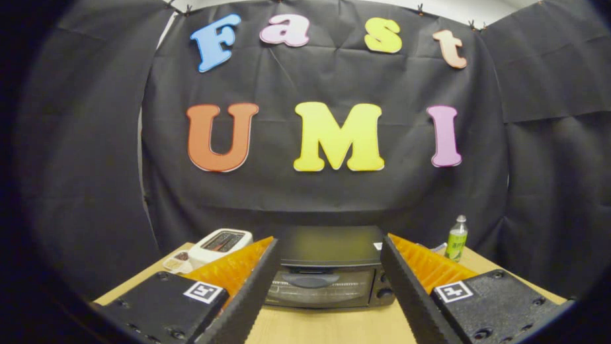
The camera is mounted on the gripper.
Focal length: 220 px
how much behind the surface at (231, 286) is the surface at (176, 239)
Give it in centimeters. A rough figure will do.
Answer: 73 cm.
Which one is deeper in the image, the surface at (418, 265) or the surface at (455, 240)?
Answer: The surface at (455, 240).
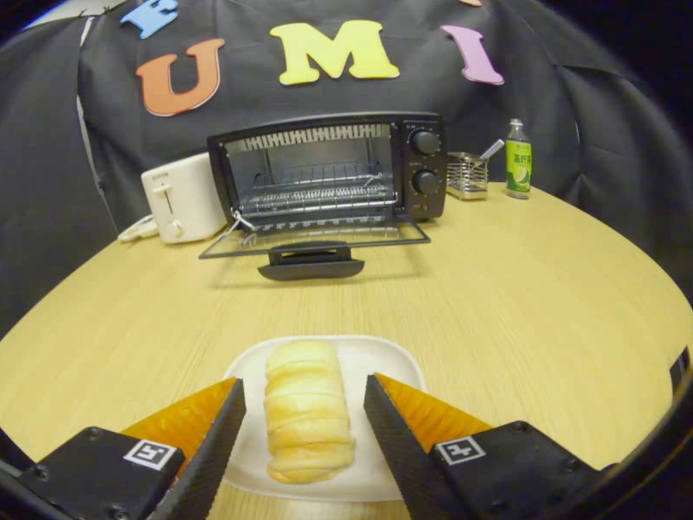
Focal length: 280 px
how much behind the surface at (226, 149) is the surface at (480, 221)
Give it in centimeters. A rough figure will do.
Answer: 7 cm.
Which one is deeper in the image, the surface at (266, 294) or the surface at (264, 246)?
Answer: The surface at (264, 246).
